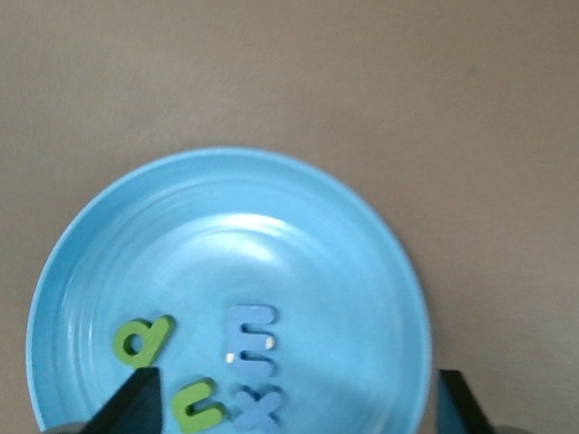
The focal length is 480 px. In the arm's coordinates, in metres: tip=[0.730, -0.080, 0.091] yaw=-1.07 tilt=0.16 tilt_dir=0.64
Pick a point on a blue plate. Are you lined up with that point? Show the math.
Blue plate: pixel (239, 236)
Where the gripper would land: (313, 346)
Offset right in the image: about -0.038 m
Offset up in the image: about 0.058 m
Image right, in the arm's axes = (cos(yaw), sin(yaw)) = (cos(-1.07), sin(-1.07)) = (0.480, -0.877)
Image up, in the arm's axes = (-sin(yaw), cos(yaw)) = (0.877, 0.480)
Move = offset right * image right + offset up * image up = -0.038 * (0.480, -0.877) + 0.058 * (0.877, 0.480) = (0.033, 0.061) m
Goal = tip + move = (0.730, -0.080) + (0.033, 0.061) = (0.763, -0.019) m
Length of the move = sqrt(0.033^2 + 0.061^2) = 0.069 m
Lined up (within 0.02 m)? 0.069 >= 0.02, so no
